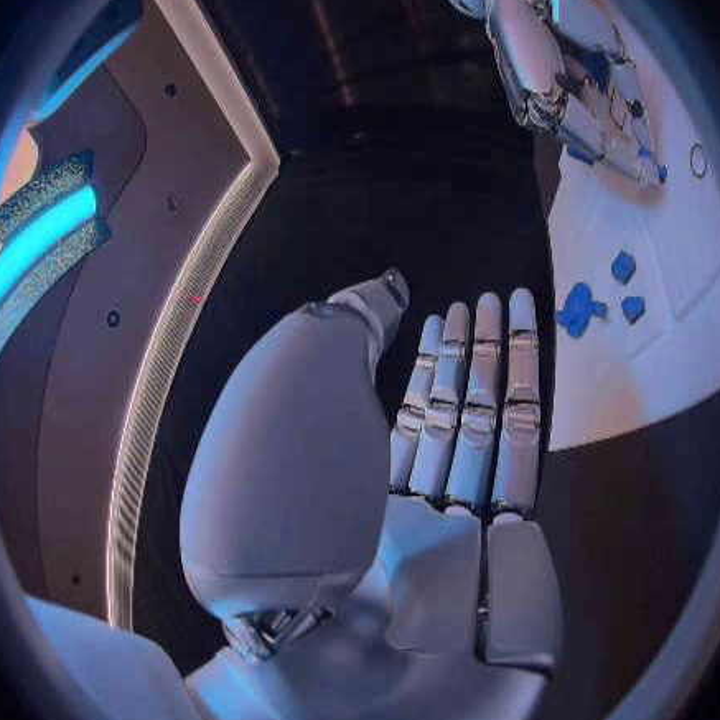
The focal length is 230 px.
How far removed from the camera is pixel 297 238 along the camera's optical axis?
1.046 m

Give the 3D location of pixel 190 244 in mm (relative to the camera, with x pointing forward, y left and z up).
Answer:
(1111, 1071, 587)

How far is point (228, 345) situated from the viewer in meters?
1.009

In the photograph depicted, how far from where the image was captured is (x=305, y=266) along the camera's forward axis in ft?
3.140

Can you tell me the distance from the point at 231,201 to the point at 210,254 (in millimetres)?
340

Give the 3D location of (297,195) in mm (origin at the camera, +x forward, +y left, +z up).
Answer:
(1192, 378, 799)

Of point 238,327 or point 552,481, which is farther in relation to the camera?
point 238,327

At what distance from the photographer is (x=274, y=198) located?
1.294 metres

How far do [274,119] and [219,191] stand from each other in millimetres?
632

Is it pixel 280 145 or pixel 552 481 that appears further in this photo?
pixel 280 145

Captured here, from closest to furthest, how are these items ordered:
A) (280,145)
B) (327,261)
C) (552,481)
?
(552,481), (327,261), (280,145)

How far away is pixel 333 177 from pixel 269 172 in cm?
71.3

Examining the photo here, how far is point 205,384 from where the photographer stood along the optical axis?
1.001 m

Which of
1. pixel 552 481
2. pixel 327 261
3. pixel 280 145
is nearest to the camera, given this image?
pixel 552 481

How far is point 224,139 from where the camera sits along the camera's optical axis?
3.743ft

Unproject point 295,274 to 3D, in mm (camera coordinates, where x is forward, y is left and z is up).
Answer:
(964, 291, 311)

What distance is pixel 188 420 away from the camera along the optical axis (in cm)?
97.3

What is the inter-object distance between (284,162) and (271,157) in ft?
0.368

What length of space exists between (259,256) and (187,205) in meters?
0.641

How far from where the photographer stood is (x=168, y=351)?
108.0 centimetres

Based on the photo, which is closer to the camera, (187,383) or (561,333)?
(561,333)

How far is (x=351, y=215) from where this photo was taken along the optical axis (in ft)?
3.096

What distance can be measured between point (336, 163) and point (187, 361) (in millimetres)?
1304
